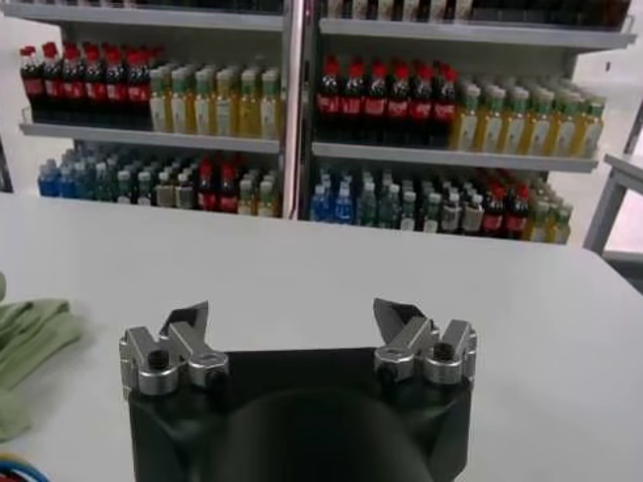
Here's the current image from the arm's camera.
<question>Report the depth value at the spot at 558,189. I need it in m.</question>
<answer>1.741 metres</answer>
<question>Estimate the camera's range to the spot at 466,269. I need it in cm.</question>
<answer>53.2 centimetres</answer>
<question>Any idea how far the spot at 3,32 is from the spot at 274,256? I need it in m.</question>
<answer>2.244 metres</answer>
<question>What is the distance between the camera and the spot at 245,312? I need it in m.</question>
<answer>0.418 metres</answer>
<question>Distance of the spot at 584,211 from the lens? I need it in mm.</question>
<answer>1776 millimetres</answer>
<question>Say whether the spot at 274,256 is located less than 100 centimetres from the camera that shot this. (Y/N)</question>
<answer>Y</answer>
